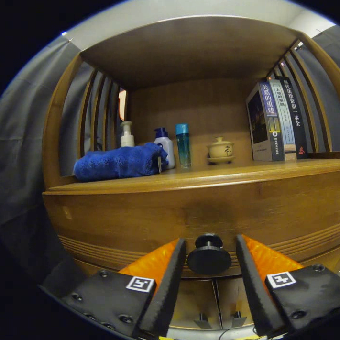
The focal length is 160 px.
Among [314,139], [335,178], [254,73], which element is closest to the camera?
[335,178]

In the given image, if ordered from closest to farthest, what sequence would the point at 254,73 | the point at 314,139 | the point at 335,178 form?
the point at 335,178 → the point at 314,139 → the point at 254,73

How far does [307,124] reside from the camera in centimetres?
25.4

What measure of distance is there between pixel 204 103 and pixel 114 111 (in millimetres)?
313

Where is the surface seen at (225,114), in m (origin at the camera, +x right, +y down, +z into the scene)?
(0.182, -0.227, 0.490)

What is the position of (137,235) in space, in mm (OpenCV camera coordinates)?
(-43, 88, 172)

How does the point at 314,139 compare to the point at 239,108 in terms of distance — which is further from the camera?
the point at 239,108

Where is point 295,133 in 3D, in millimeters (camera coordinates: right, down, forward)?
(295, -109, 279)

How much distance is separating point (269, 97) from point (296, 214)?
339mm

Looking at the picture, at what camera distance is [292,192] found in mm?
128

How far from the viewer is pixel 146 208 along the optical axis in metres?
0.167

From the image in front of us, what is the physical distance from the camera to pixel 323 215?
0.377 ft

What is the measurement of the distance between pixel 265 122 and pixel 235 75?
0.302m

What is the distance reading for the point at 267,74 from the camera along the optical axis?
394mm

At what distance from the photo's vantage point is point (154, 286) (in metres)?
0.067

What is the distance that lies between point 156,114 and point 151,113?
1.9cm

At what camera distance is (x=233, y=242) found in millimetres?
144

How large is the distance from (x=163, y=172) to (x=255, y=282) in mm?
308

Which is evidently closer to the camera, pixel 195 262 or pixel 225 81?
pixel 195 262

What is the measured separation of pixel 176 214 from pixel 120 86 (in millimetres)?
575

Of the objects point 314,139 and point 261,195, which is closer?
point 261,195

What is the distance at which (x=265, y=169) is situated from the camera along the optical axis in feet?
0.492

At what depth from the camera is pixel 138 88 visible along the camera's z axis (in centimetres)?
54.5
